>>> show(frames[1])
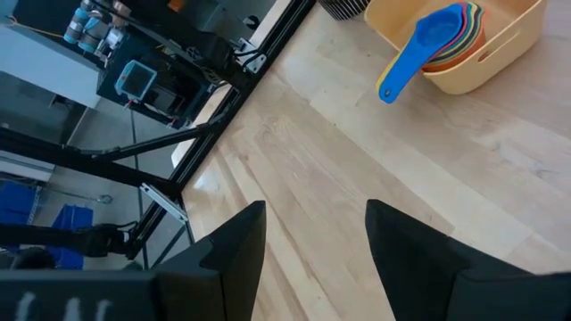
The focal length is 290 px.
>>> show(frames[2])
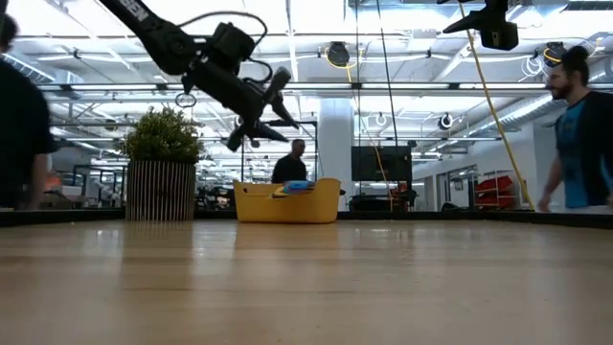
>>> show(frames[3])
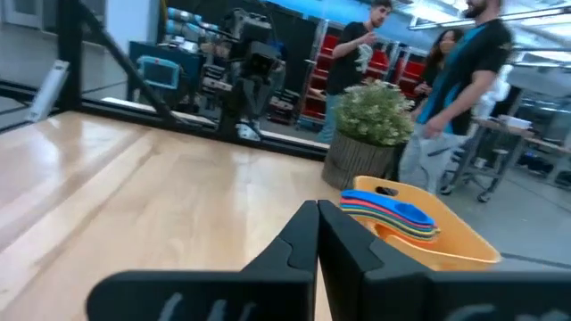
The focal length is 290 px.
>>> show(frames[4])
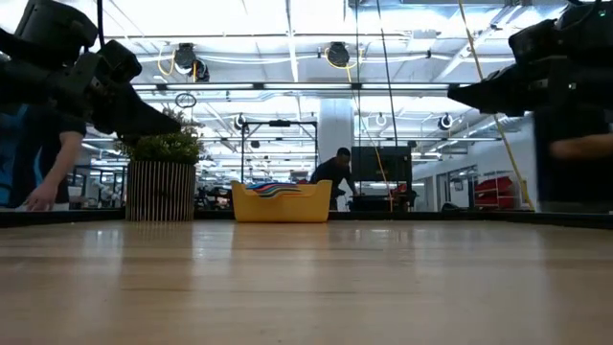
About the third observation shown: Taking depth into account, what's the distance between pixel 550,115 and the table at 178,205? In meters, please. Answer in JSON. {"result_m": 5.429}
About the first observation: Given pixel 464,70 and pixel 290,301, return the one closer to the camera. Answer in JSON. {"result": "pixel 464,70"}
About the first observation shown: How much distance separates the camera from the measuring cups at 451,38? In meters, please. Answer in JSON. {"result_m": 0.294}
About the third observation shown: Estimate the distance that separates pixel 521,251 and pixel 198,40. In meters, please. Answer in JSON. {"result_m": 3.408}
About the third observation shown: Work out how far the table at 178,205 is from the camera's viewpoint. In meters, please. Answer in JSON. {"result_m": 0.420}
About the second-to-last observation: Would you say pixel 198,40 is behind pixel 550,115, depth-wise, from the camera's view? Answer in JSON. {"result": false}
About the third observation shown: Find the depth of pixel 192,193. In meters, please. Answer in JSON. {"result_m": 0.459}
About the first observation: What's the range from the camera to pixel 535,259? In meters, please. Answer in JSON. {"result_m": 0.277}
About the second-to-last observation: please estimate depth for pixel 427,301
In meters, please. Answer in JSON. {"result_m": 0.035}
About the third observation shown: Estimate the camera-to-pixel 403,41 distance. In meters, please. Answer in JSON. {"result_m": 4.499}
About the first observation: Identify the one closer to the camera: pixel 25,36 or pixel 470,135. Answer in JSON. {"result": "pixel 470,135"}
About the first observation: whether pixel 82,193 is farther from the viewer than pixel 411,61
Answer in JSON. {"result": true}
